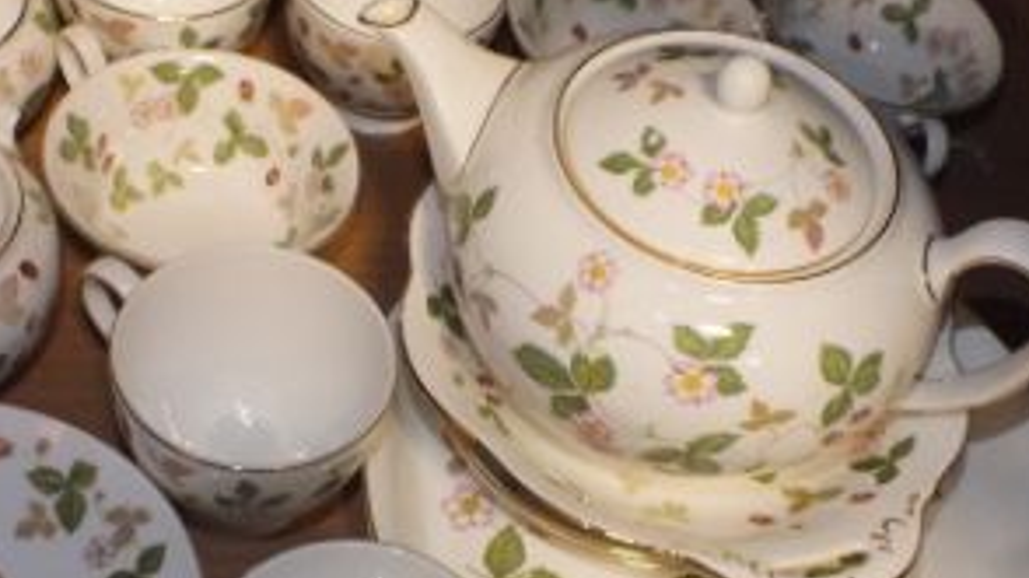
The distance from the camera to the point at (642,120) comes out to 64.7 centimetres.
Looking through the camera, the point at (22,499) is about 72.2 centimetres away.
In camera coordinates, the teapot @ (698,246) has a depth of 63.6 centimetres.
As the crow flies, the teapot @ (698,246) to the point at (330,565) is 14.6 centimetres.
The distance from the camera to the point at (330,565) is 69.9 centimetres.
